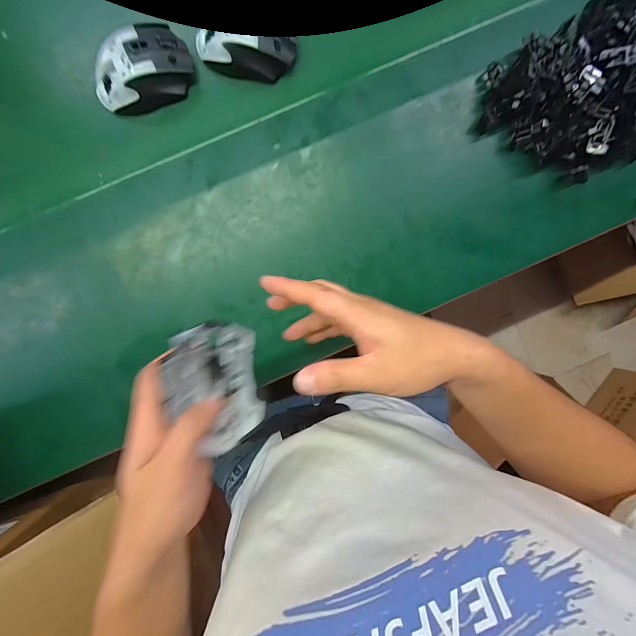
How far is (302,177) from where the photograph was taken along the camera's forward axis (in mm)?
358

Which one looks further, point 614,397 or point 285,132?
point 614,397

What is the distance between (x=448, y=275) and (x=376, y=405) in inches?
8.40

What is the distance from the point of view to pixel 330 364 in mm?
227

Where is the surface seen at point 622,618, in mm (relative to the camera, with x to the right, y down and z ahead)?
(149, 147, 141)

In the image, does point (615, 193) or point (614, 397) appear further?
point (614, 397)

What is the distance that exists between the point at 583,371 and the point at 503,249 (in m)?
1.153

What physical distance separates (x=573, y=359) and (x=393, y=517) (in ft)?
4.084

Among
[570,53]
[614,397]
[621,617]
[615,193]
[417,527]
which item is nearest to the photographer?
[621,617]

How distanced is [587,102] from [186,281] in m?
0.518

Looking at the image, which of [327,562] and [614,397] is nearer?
[327,562]

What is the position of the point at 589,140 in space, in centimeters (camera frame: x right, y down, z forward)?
(31.8, -20.7, 33.8)

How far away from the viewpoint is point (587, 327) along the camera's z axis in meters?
1.122

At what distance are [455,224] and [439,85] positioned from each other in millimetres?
166

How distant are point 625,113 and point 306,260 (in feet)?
1.339

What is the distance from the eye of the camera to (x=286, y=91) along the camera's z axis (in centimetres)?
35.3

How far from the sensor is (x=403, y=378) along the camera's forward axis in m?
0.222

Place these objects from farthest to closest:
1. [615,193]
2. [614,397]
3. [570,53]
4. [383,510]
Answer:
[614,397] → [615,193] → [570,53] → [383,510]

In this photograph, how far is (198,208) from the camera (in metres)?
0.353

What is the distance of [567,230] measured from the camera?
0.389 meters

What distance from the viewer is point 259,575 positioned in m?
0.222

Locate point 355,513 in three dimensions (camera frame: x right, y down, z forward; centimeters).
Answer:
(3.2, 16.7, 24.7)

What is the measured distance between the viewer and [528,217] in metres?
0.382
